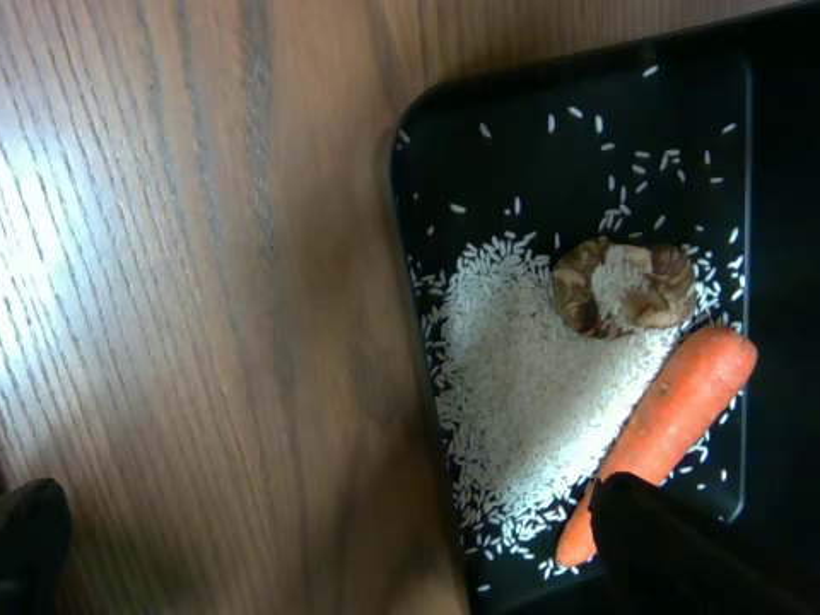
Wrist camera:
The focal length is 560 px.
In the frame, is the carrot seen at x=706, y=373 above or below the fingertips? above
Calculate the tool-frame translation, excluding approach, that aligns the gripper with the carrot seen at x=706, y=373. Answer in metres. 0.163 to the right, 0.058 down
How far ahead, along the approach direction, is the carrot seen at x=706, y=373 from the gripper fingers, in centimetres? 13.2
